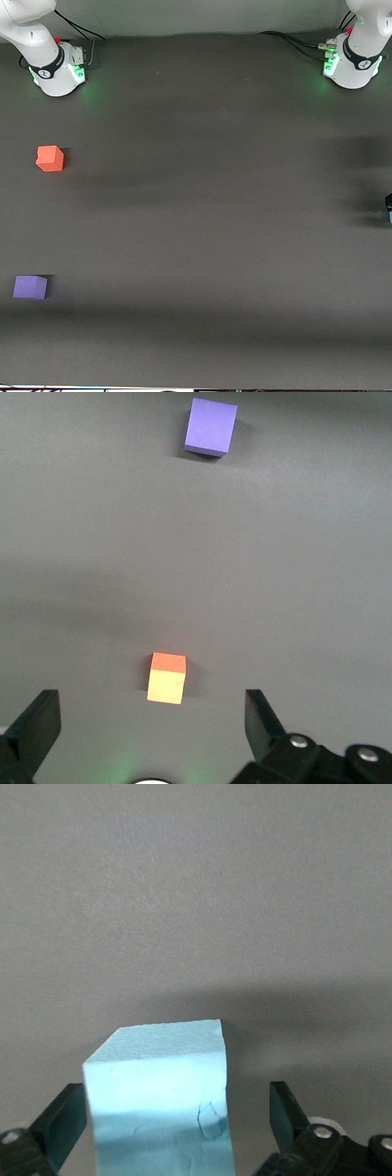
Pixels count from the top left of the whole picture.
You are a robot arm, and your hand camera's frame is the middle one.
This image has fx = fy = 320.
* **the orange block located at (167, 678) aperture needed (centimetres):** 6.3
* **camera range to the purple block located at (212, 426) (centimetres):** 42.9
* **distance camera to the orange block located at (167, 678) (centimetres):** 53.8
